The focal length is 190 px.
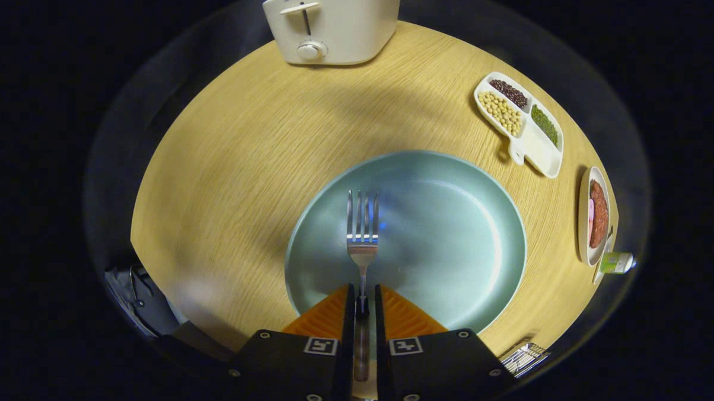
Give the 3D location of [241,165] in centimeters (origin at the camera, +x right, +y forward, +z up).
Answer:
(-13.2, 19.0, 4.7)

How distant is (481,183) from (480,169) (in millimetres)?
17

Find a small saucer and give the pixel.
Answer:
(585, 238)

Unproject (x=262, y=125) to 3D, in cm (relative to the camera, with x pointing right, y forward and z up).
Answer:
(-11.3, 19.7, 10.3)

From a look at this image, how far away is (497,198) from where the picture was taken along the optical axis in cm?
14.4

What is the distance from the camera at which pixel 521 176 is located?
169 mm

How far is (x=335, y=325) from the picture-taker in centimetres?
8.2

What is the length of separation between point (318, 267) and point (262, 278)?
0.07 m

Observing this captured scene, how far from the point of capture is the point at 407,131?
0.616 feet

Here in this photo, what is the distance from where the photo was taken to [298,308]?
0.13 metres

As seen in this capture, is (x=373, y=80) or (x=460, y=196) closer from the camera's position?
(x=460, y=196)

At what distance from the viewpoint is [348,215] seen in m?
0.15

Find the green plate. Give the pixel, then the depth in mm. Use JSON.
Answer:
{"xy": [456, 225], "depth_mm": 158}

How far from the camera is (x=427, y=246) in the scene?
158 millimetres

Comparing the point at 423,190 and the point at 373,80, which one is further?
the point at 373,80

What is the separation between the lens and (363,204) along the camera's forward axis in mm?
157

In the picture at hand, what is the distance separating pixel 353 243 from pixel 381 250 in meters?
0.03

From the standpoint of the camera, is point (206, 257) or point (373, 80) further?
point (373, 80)

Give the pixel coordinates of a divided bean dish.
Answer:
[533, 144]

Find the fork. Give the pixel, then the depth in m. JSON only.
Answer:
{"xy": [362, 237], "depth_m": 0.150}

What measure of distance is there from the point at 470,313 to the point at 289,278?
0.579 ft
